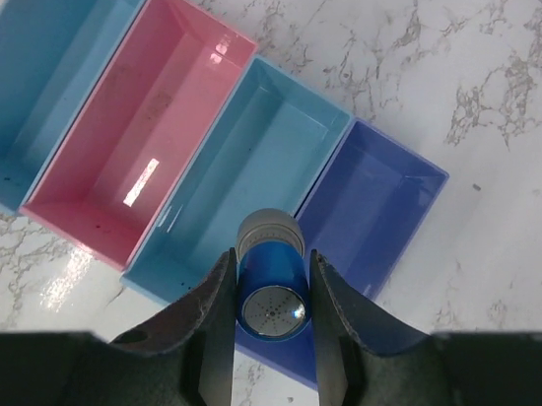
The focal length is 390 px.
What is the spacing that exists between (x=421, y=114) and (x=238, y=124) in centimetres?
15.0

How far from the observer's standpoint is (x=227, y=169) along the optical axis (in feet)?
1.024

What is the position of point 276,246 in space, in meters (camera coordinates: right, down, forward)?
(0.002, 0.016, 0.144)

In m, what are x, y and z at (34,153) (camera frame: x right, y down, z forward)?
(-0.190, -0.040, 0.313)

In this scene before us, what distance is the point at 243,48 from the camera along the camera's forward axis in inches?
10.18

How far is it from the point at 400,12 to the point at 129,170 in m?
0.254

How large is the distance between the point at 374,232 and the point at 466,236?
0.084 metres

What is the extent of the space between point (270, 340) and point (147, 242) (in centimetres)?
13.9

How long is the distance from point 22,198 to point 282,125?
0.632ft

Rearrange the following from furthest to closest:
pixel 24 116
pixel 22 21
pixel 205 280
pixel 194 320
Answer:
pixel 24 116
pixel 22 21
pixel 205 280
pixel 194 320

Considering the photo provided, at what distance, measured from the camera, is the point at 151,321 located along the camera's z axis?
8.5 cm

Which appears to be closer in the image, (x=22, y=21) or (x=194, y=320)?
(x=194, y=320)

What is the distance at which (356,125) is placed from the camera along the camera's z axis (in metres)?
0.254

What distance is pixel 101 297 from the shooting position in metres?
0.321

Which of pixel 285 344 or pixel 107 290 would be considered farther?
pixel 107 290

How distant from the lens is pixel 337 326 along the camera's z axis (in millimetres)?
80

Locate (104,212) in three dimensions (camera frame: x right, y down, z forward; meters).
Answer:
(-0.133, 0.008, 0.311)

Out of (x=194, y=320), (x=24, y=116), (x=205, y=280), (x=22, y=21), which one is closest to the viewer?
(x=194, y=320)

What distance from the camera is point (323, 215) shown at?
0.316 metres

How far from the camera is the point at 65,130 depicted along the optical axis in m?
0.240

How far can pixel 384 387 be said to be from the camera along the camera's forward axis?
1.88 inches

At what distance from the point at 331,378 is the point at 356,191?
9.88 inches
